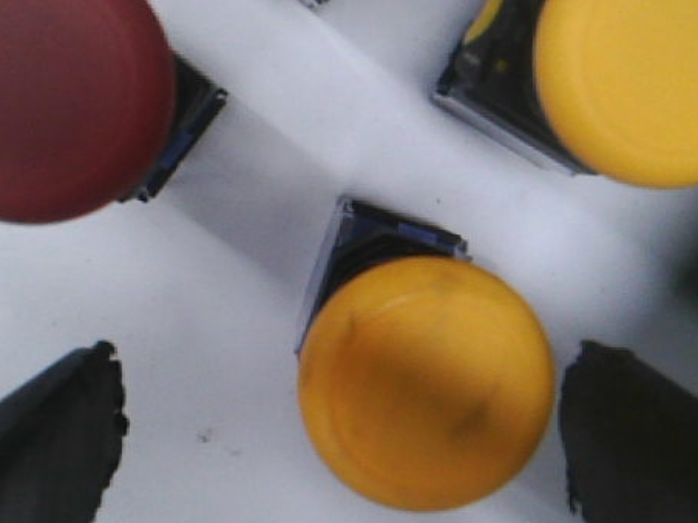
<question>As viewed from the wrist camera, by how much is the red button near (27, 76) above or below the gripper's line?
A. up 5.5 cm
B. down 5.5 cm</question>
<answer>A</answer>
<question>How far is the yellow button near (428, 364) displaced vertically from the end effector's aim, in the end effector frame (cm)?</question>
<answer>up 1.3 cm</answer>
<question>does the tool need to go right to center on the yellow button near (428, 364)
A. No
B. Yes</question>
<answer>B</answer>
<question>What distance is the red button near (27, 76) from the camera at?
A. 10.0 cm
B. 18.8 cm</question>
<answer>A</answer>
